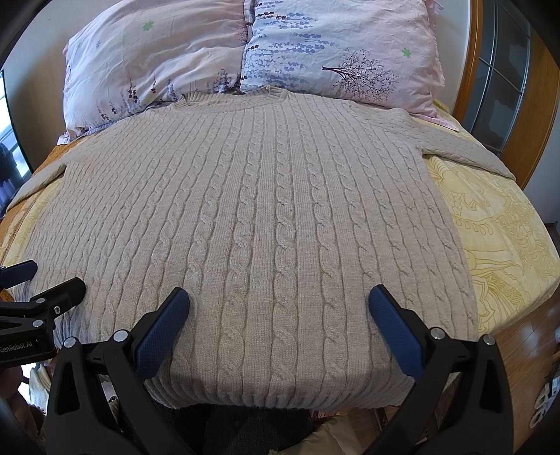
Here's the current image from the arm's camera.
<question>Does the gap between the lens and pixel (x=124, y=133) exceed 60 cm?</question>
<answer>no</answer>
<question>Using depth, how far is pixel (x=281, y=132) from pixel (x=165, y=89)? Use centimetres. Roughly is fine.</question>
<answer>30 cm</answer>
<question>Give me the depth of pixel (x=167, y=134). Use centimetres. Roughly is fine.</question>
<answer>25 cm</answer>
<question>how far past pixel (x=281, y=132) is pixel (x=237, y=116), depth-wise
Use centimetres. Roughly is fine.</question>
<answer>4 cm</answer>
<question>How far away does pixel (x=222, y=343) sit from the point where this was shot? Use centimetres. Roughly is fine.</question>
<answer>9 cm</answer>
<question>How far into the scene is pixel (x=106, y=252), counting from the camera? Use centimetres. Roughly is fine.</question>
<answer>12 cm</answer>
